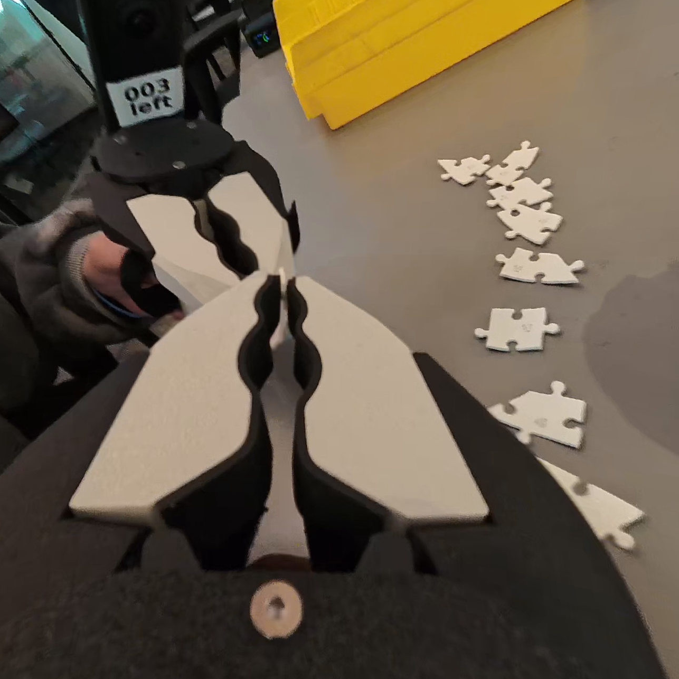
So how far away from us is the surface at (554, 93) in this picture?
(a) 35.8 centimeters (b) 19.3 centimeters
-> a
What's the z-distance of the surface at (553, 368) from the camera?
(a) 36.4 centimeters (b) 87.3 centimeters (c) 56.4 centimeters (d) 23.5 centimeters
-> d
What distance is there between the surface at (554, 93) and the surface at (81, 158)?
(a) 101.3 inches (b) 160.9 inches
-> b
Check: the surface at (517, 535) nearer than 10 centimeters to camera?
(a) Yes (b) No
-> a
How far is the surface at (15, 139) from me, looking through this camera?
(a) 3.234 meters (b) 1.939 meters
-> a
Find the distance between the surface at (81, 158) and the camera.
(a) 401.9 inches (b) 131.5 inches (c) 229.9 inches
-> b
